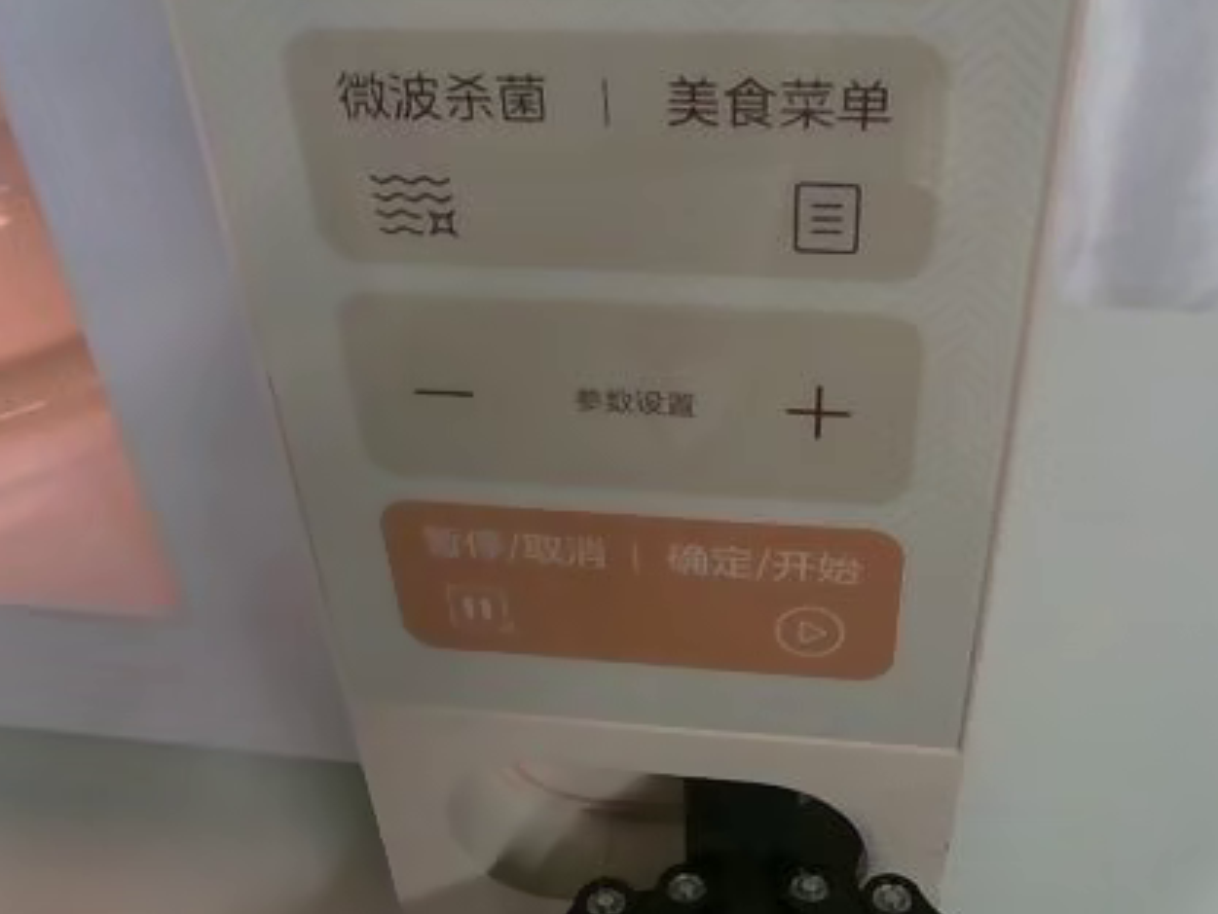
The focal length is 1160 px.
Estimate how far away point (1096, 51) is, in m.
0.383
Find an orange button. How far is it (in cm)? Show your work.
Pixel: (731, 597)
Edges: (395, 575), (899, 607)
Span in pixels = sqrt((899 - 395)^2 + (607 - 575)^2) = 505 px
Actual span: about 5.9 cm
Distance = focal length * actual span / span in pixels = 1160 * 5.9 / 505 = 13.6 cm
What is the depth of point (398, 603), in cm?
13.8
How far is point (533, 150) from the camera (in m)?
0.104
